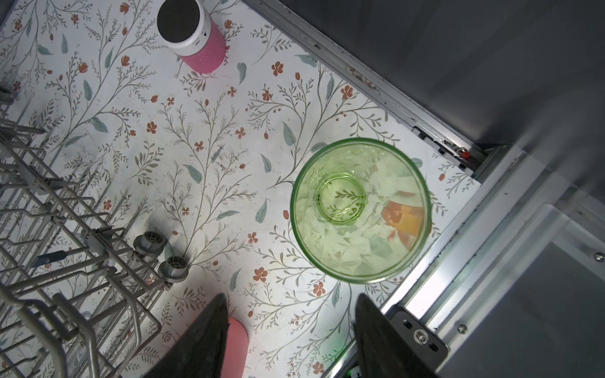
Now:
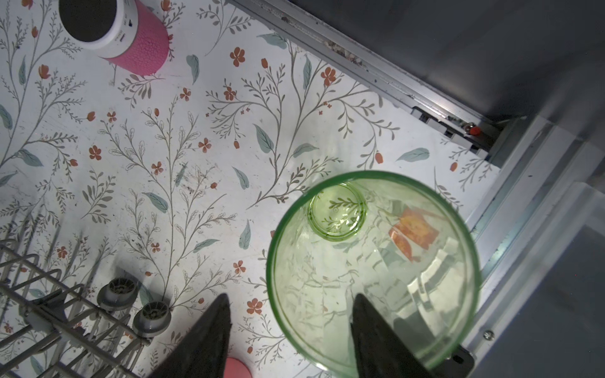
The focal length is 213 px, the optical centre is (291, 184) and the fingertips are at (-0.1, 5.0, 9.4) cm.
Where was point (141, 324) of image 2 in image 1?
[165, 270]
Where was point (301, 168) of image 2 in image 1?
[315, 162]
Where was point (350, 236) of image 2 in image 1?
[349, 223]
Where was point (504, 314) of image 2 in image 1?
[477, 312]
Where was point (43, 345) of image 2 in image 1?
[97, 261]
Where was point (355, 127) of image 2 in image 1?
[364, 134]
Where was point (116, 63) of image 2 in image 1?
[184, 61]
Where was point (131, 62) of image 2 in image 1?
[197, 61]
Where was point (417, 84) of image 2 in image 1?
[419, 110]
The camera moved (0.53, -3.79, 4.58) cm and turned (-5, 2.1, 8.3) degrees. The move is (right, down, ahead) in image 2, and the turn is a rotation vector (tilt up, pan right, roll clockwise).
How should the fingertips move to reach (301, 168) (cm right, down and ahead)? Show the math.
In image 1: (315, 162)
Lens distortion: small
With the camera's turn undone = (315, 162) rotated by (5, -2.1, -8.3) degrees = (303, 140)
Disparity in y = 140 - 168 = -28 px
Pixels from centre = 140 - 184 = -44 px
Depth = (focal length * move down - pixels from centre * move ahead) / disparity = (213 * (-3.79) - (-44) * 4.58) / (-28) = (-807.27 - (-201.52)) / (-28) = -605.75 / (-28) = 21.6 cm
Right of the camera ≈ 1.0 cm
Down from the camera ≈ -1.4 cm
Offset = (right, down, depth) - fingertips = (1.0, -1.4, 21.6) - (-0.1, 5.0, 9.4) = (1.1, -6.4, 12.2) cm
Between the fingers? no
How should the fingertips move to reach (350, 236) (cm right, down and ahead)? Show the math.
In image 1: (349, 223)
Lens distortion: small
With the camera's turn undone = (349, 223) rotated by (5, -2.1, -8.3) degrees = (344, 196)
Disparity in y = 196 - 236 = -40 px
Pixels from centre = 196 - 184 = 12 px
Depth = (focal length * move down - pixels from centre * move ahead) / disparity = (213 * (-3.79) - 12 * 4.58) / (-40) = (-807.27 - 54.96) / (-40) = -862.23 / (-40) = 21.6 cm
Right of the camera ≈ 6.0 cm
Down from the camera ≈ 5.0 cm
Offset = (right, down, depth) - fingertips = (6.0, 5.0, 21.6) - (-0.1, 5.0, 9.4) = (6.1, 0.0, 12.2) cm
Between the fingers? no
